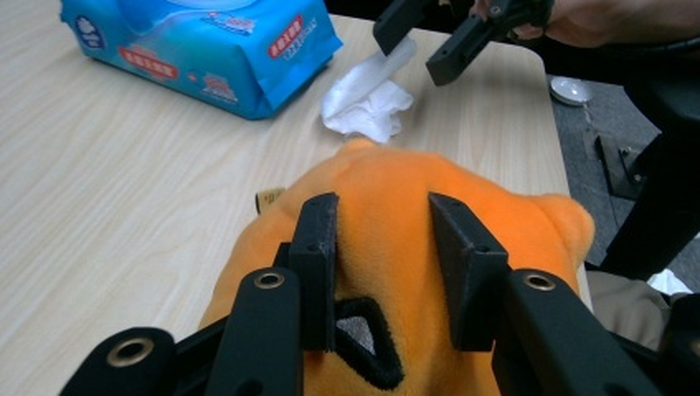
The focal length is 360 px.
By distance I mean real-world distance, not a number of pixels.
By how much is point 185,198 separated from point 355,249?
0.176 m

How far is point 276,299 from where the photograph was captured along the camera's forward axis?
0.065 m

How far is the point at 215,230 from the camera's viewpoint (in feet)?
0.719

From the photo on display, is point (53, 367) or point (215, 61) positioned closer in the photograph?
point (53, 367)

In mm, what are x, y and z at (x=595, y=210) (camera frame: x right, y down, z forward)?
(771, 37, 1118)

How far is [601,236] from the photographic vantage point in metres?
1.058

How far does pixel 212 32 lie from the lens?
246mm

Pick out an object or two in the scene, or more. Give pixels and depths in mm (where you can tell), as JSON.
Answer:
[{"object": "wipe", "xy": [368, 94], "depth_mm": 270}, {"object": "plush", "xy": [388, 177]}]

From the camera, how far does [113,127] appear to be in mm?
271

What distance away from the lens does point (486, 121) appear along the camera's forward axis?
302mm

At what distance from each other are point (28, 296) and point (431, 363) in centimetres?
21.5

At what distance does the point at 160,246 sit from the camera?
21.0cm

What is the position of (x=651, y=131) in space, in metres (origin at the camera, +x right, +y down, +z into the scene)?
(1.172, -0.262, 1.382)

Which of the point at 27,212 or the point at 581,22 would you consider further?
the point at 581,22

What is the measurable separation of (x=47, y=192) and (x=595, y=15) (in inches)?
15.75

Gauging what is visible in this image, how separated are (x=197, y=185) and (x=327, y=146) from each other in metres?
0.096

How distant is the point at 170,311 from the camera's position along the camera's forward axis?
187 mm

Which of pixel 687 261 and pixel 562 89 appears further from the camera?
pixel 562 89
